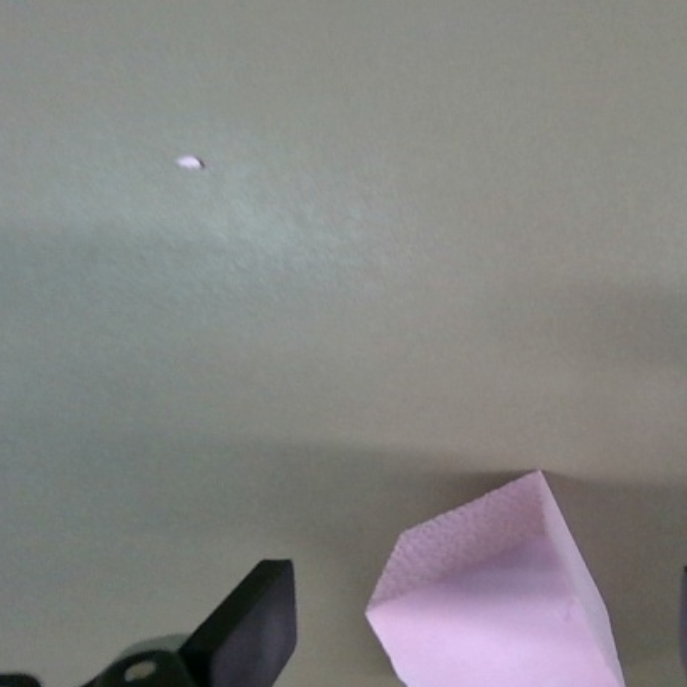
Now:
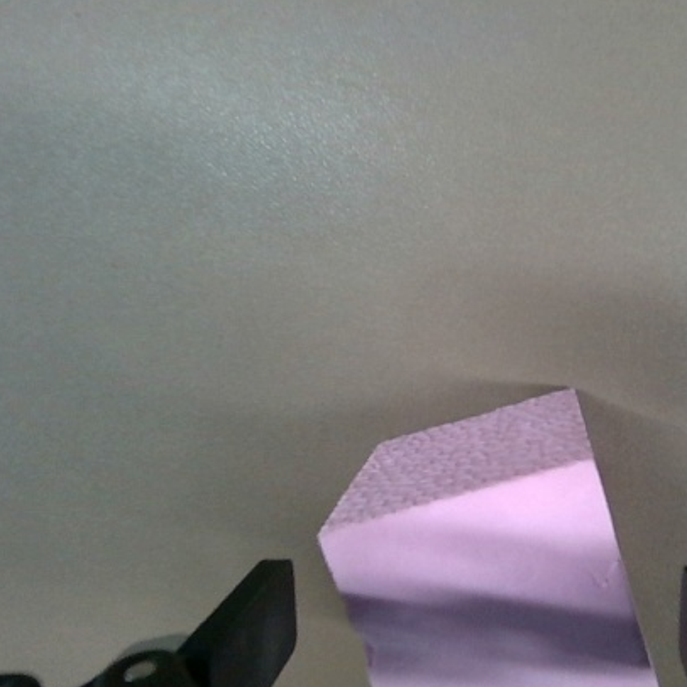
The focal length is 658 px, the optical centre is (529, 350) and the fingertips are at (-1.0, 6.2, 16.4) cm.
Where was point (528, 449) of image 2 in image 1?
[505, 528]
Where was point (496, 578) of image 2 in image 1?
[491, 625]
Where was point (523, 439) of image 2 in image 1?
[502, 519]
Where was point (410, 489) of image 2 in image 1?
[425, 570]
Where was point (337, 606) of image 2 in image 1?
[387, 664]
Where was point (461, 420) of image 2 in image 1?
[459, 507]
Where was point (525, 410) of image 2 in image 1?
[505, 493]
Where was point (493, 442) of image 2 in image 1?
[482, 524]
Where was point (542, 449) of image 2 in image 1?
[514, 527]
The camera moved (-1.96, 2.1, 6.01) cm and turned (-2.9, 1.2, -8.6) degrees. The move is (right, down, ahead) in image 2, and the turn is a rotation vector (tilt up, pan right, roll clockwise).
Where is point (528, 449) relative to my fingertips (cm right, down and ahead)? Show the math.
In image 1: (505, 528)
Lens distortion: small
With the camera's turn undone = (505, 528) rotated by (2.9, -1.2, 8.6) degrees = (468, 487)
Shift in x = 468 − 528 = -60 px
Pixels from centre = 468 − 529 = -61 px
Depth = (focal length × move right − pixels from centre × move ahead) / shift = (658 × (-1.96) − (-61) × 6.01) / (-60) = (-1289.68 − (-366.61)) / (-60) = -923.07 / (-60) = 15.4 cm
Right of the camera = (x − centre x) × depth / focal length = (528 − 529) × 15.4 / 658 = 0.0 cm
Down from the camera = (y − centre y) × depth / focal length = (449 − 350) × 15.4 / 658 = 2.3 cm
Offset = (right, down, depth) − fingertips = (0.0, 2.3, 15.4) − (-1.0, 6.2, 16.4) = (1.0, -3.9, -1.0) cm
Is that point where the fingertips would close? no
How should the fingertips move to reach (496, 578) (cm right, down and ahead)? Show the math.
In image 1: (491, 625)
Lens distortion: small
With the camera's turn undone = (491, 625) rotated by (2.9, -1.2, 8.6) degrees = (441, 578)
Shift in x = 441 − 496 = -55 px
Pixels from centre = 441 − 529 = -88 px
Depth = (focal length × move right − pixels from centre × move ahead) / shift = (658 × (-1.96) − (-88) × 6.01) / (-55) = (-1289.68 − (-528.88)) / (-55) = -760.8 / (-55) = 13.8 cm
Right of the camera = (x − centre x) × depth / focal length = (496 − 529) × 13.8 / 658 = -0.7 cm
Down from the camera = (y − centre y) × depth / focal length = (578 − 350) × 13.8 / 658 = 4.8 cm
Offset = (right, down, depth) − fingertips = (-0.7, 4.8, 13.8) − (-1.0, 6.2, 16.4) = (0.3, -1.4, -2.6) cm
Is that point where the fingertips would close? maybe
